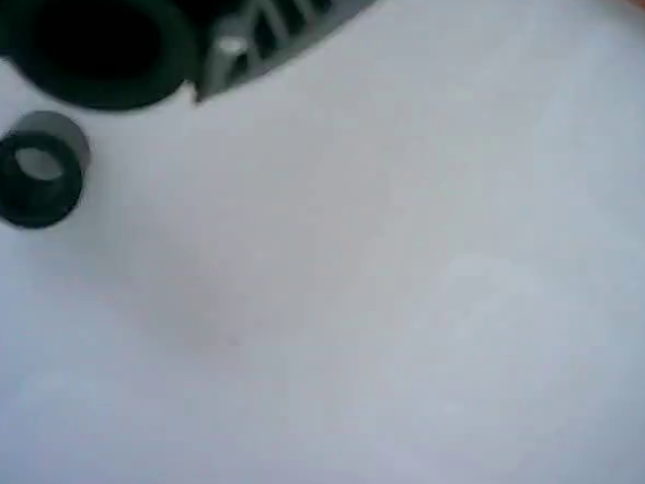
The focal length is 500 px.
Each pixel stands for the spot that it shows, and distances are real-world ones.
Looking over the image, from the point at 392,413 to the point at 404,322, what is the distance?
1.70 inches

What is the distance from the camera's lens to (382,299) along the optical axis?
0.246m

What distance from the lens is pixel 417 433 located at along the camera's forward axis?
0.784ft

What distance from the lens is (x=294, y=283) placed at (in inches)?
9.64

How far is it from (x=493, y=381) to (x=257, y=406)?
0.114 metres

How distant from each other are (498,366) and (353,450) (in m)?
0.081

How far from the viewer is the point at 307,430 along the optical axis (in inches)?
9.38

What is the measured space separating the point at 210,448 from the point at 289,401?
0.139 feet

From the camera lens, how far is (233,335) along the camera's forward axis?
24.3cm

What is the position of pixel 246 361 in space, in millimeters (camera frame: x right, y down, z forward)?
(-37, 58, 242)

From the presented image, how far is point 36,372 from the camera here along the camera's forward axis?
23.4 centimetres

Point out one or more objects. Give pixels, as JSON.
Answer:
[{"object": "black sleeve", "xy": [176, 49]}]

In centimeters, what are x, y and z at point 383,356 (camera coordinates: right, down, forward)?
(3.0, 5.6, 24.4)

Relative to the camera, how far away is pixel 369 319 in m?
0.245

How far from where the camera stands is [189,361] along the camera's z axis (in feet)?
0.790
